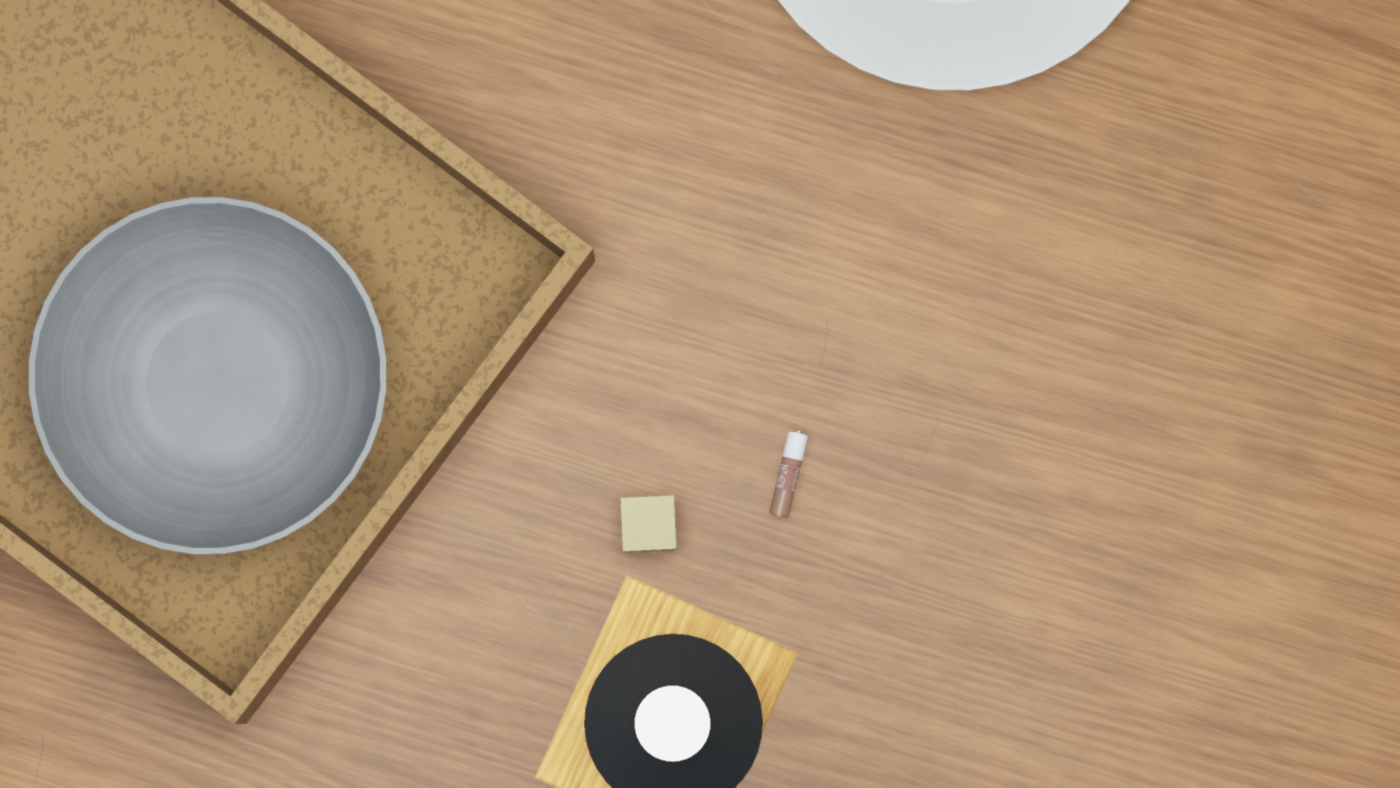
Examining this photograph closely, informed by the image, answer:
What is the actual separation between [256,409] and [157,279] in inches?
3.32

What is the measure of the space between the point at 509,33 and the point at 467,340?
6.38 inches

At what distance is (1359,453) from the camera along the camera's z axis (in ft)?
8.995

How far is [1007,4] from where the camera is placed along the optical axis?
274.9cm

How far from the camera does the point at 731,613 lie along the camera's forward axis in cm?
273.6

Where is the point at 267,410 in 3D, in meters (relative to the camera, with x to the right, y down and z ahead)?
(-0.224, 0.009, 2.735)

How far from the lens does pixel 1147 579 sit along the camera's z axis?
273.8cm

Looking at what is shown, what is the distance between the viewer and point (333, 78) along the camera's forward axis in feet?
8.791

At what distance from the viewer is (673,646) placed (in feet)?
7.321

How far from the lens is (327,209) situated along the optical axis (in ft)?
9.008

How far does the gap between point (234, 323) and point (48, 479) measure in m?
0.126

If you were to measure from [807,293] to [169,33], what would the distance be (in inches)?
14.11

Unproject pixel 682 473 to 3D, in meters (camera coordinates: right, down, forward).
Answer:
(-0.009, 0.041, 2.741)

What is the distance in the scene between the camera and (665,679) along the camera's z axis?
2.198m
